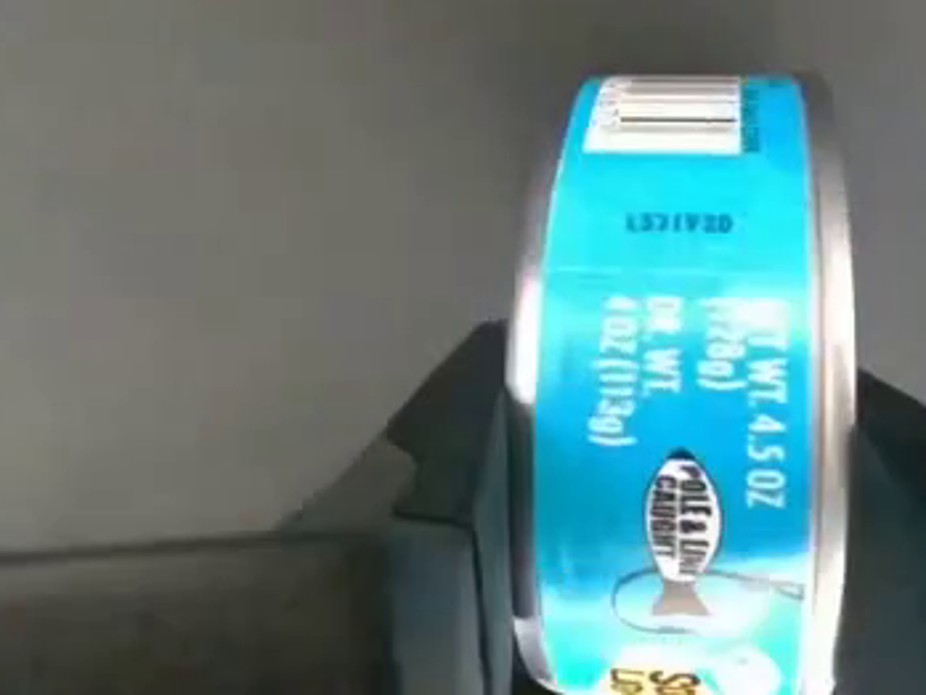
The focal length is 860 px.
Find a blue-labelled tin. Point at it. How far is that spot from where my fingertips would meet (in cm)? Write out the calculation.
Where the fingertips would meet: at (665, 372), depth ≈ 10.9 cm
Blue-labelled tin: at (683, 396), depth ≈ 8.2 cm
Ahead = object depth - fingertip depth = 8.2 - 10.9 = -2.7 cm
Right of the fingertips ≈ -0.1 cm
Down from the fingertips ≈ -0.2 cm
Straight-line distance = sqrt(ahead^2 + right^2 + down^2) = sqrt((-2.7)^2 + (-0.1)^2 + (-0.2)^2) = 2.7 cm
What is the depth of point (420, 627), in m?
0.05
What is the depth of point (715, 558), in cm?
8.2
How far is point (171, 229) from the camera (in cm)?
17.1
